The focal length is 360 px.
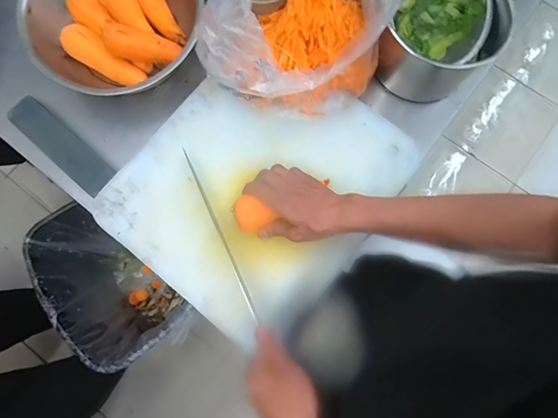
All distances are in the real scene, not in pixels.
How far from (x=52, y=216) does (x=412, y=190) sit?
45.51 inches

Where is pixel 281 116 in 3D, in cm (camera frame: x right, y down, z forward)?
(0.4, -14.2, 54.9)

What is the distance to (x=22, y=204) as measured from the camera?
133.0 cm

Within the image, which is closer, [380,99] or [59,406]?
[380,99]

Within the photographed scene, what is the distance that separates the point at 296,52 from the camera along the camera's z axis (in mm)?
508

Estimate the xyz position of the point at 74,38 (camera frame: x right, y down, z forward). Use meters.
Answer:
(-0.312, -0.261, 0.548)

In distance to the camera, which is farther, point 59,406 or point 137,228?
point 59,406

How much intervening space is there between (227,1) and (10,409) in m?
1.190

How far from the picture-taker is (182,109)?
0.553 metres

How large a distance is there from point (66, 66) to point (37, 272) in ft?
1.702

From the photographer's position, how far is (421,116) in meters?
0.585

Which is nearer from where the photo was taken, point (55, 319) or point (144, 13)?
point (144, 13)

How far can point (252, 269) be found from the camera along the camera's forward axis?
50.9cm

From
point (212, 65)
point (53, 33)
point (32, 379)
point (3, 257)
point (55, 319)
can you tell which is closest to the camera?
point (212, 65)

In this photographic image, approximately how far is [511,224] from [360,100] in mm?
288

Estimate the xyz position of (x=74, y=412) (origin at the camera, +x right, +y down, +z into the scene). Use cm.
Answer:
(-63.8, 63.6, 112.1)

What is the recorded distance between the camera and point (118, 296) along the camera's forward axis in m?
1.097

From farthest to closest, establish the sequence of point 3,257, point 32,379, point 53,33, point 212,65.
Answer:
point 3,257
point 32,379
point 53,33
point 212,65

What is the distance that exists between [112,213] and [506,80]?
5.047 feet

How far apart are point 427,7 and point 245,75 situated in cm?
28.5

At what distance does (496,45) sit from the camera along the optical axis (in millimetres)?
513

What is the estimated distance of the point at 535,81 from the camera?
1425 mm

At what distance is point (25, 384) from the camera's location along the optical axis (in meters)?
1.048
